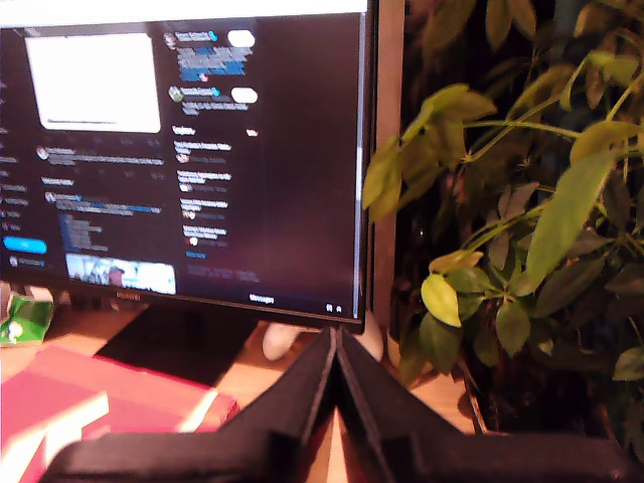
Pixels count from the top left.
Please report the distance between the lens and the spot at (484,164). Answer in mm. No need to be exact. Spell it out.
Four hundred eighty-three millimetres.

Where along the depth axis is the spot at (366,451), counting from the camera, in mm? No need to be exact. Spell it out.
Eighty-two millimetres.

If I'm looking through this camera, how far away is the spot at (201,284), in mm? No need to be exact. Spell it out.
Five hundred five millimetres.

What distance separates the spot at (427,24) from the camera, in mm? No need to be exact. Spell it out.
Four hundred eighty-two millimetres.

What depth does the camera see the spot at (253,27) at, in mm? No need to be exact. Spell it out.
Four hundred millimetres.

